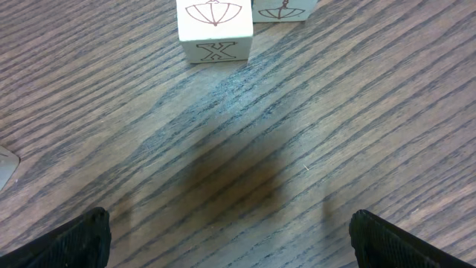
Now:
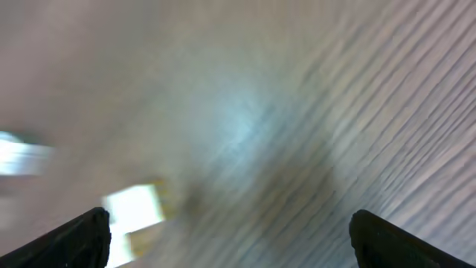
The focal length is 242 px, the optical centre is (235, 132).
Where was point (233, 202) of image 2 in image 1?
[398, 30]
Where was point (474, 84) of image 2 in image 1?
out of view
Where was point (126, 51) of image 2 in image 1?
out of view
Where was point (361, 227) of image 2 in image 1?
on the gripper
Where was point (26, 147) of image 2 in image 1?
out of view
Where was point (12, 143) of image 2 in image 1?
out of view
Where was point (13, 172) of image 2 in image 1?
out of view
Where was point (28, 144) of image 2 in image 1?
out of view
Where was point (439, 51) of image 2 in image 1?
out of view
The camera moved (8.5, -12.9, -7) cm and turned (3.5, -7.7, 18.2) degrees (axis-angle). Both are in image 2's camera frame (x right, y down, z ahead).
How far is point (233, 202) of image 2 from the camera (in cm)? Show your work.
Same point in image 1: (398, 30)
Lens distortion: small
With the camera's turn undone = (398, 30) rotated by (-3.5, 7.7, -18.2) degrees = (401, -15)
Shift in y = -15 - 202 = -217 px
Pixels from centre = -15 - 132 = -147 px
Depth = (focal length * move down - pixels from centre * move ahead) / shift = (242 * (-12.9) - (-147) * (-7)) / (-217) = (-3121.8 - 1029) / (-217) = -4150.8 / (-217) = 19.1 cm
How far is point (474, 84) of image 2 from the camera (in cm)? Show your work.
Same point in image 1: out of view, so can't triangulate
Estimated depth: about 17.6 cm
